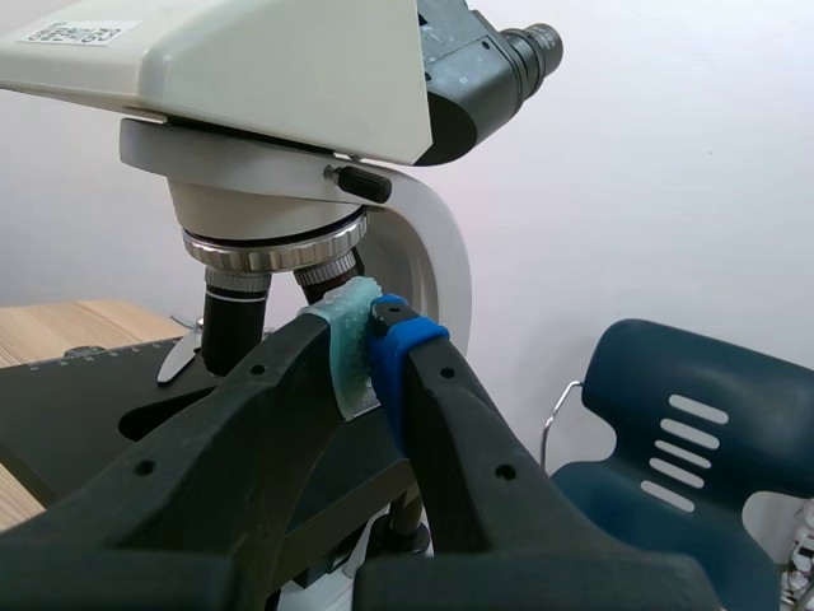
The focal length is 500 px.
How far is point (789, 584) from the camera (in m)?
1.234
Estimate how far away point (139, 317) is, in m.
0.742
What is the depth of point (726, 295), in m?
1.035
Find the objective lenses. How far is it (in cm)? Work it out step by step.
Position in the image: (235, 320)
Edges: (204, 320), (262, 326)
Size in the image = sqrt((262 - 204)^2 + (326 - 320)^2) = 58 px
True size ≈ 2.1 cm
Distance = focal length * true size / size in the image = 500 * 2.1 / 58 = 18.1 cm
